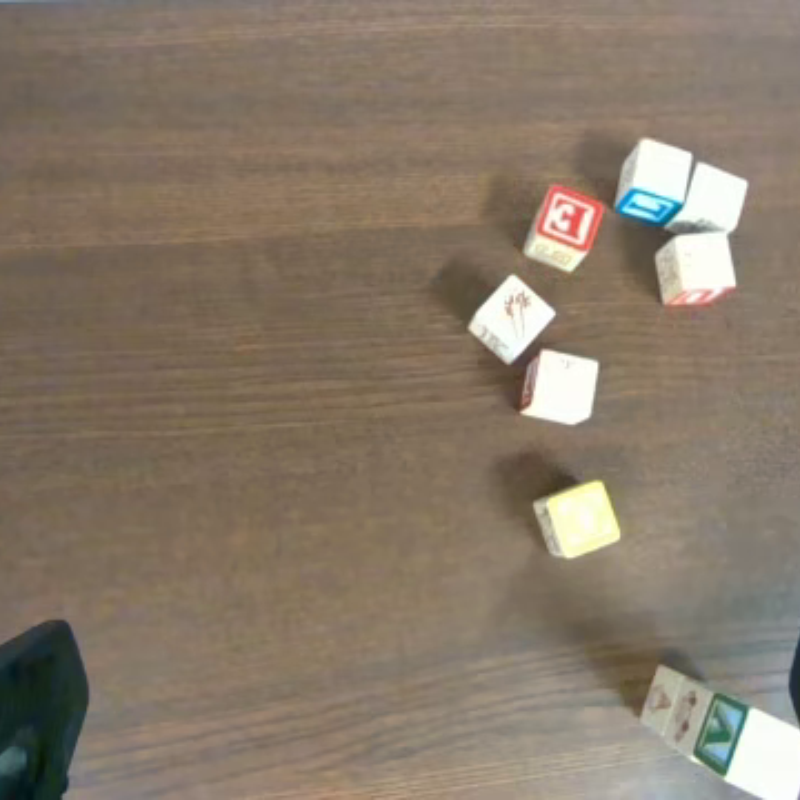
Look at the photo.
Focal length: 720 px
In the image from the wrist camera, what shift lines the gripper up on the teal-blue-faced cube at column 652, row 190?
Slide 0.112 metres to the right and 0.003 metres up.
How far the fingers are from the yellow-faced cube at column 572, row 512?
Distance is 0.269 metres.
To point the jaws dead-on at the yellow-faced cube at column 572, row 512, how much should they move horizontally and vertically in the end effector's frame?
To line the gripper up with the yellow-faced cube at column 572, row 512 in its own frame, it should move 0.063 metres to the right and 0.133 metres down.
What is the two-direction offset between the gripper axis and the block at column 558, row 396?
Aligning the claw with the block at column 558, row 396 in the gripper's own frame takes 0.058 metres to the right and 0.086 metres down.
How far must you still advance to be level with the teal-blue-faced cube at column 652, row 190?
Estimated 0.331 metres.
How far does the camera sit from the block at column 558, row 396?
Somewhere near 0.364 metres.
